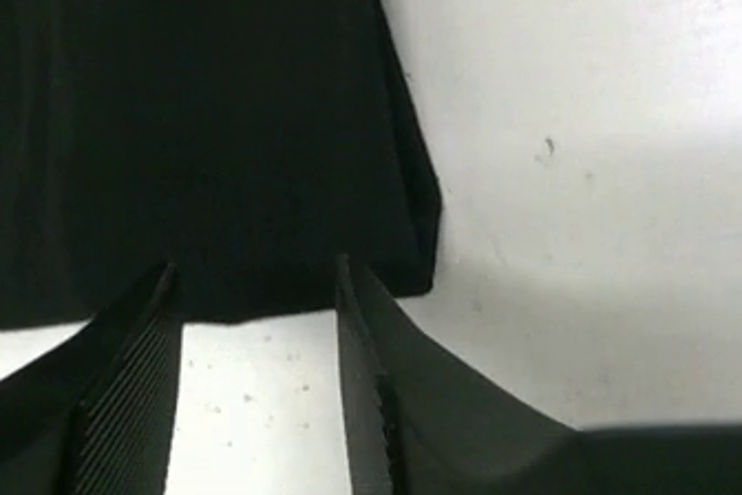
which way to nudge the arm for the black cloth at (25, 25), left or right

Left

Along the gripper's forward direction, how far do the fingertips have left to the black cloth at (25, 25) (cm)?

~10.6 cm

